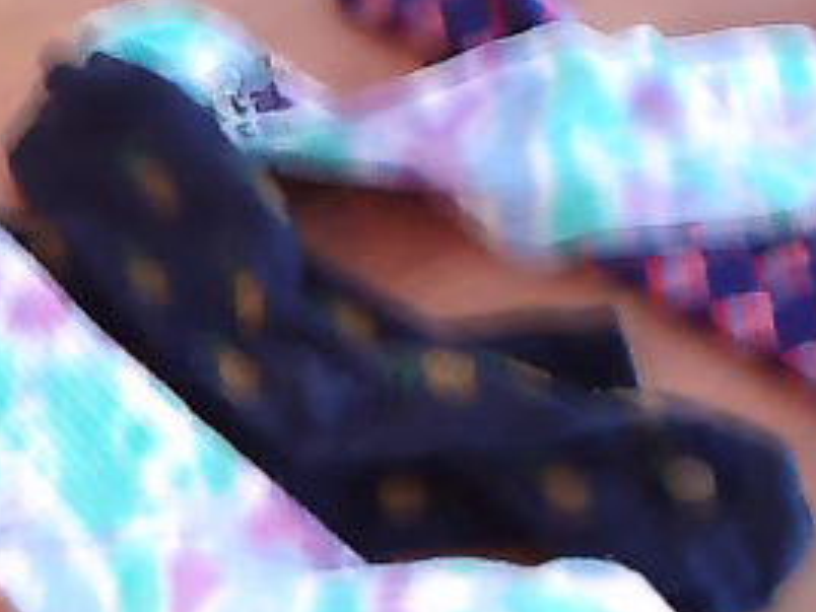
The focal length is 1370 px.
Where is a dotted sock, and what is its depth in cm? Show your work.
Position in the image: (388, 388)
Edges: (13, 177), (776, 596)
Span in the image = sqrt((776 - 13)^2 + (596 - 177)^2) = 870 px
Actual span ≈ 25.8 cm
Depth = focal length * actual span / span in the image = 1370 * 25.8 / 870 = 40.6 cm
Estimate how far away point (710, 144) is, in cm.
45.3
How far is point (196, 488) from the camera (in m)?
0.38
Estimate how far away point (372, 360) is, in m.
0.39
